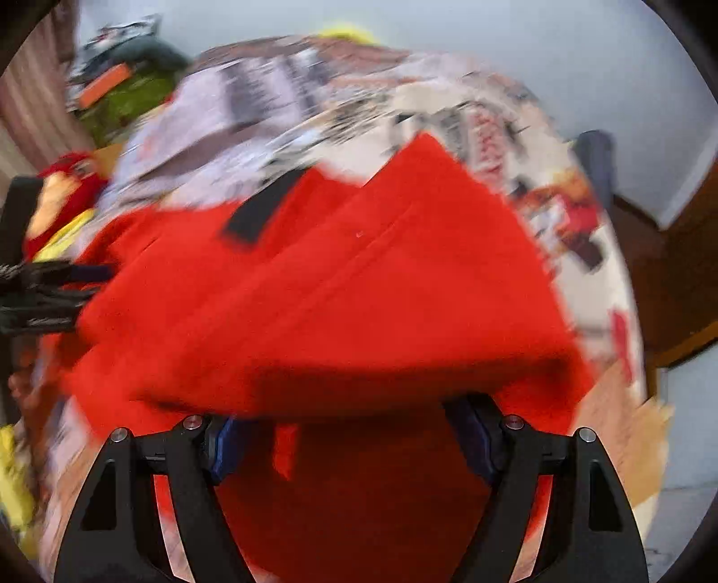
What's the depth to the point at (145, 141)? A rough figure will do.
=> approx. 33 centimeters
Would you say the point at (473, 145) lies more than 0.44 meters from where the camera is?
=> no
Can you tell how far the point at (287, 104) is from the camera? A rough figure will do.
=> approx. 33 centimeters
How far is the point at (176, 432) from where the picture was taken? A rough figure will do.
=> approx. 7 centimeters
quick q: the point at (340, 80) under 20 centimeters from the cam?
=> no
